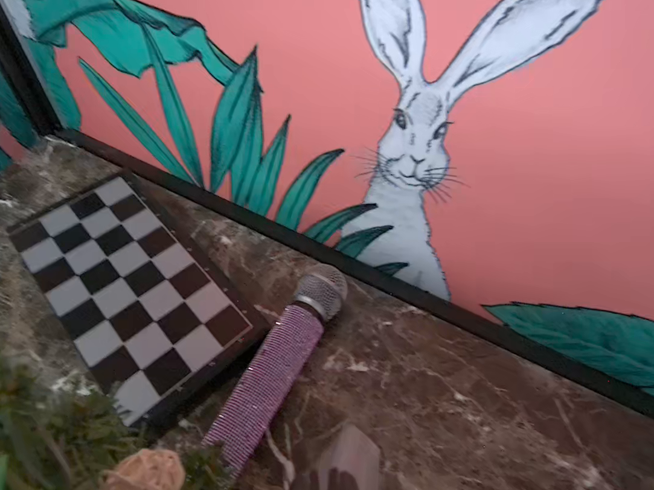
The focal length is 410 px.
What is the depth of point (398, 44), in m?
0.310
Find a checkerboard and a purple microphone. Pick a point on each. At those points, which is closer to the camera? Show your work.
Checkerboard: at (158, 320), depth ≈ 38.0 cm
Purple microphone: at (238, 428), depth ≈ 32.6 cm
Compare the depths: 32.6 < 38.0
Answer: purple microphone
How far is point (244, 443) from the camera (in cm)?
32.2
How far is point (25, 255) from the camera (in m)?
0.417
